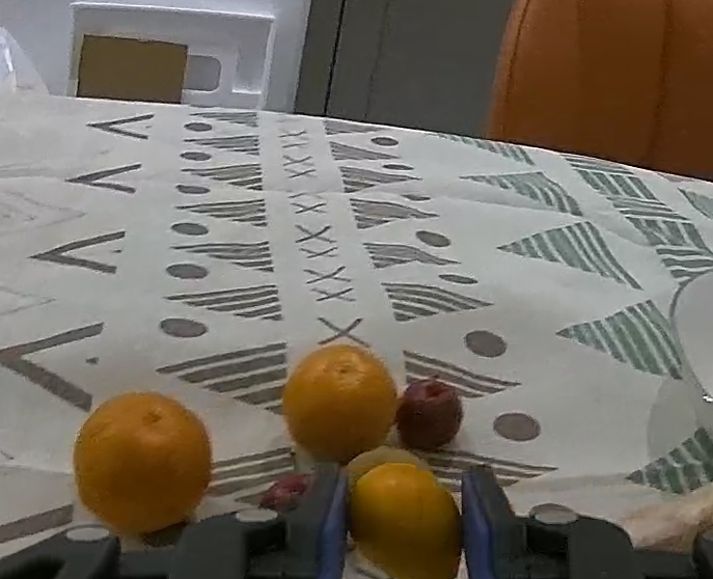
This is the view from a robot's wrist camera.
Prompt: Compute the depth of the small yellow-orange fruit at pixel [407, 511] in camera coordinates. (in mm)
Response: 131

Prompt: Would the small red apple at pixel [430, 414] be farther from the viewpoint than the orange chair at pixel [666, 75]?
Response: nope

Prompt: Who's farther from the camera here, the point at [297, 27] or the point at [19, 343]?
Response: point at [297, 27]

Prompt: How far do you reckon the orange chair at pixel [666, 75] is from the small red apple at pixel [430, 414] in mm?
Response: 700

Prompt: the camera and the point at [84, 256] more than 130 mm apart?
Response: yep

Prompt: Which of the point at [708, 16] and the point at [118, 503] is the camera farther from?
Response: point at [708, 16]

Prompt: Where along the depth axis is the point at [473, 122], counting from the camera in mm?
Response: 1777

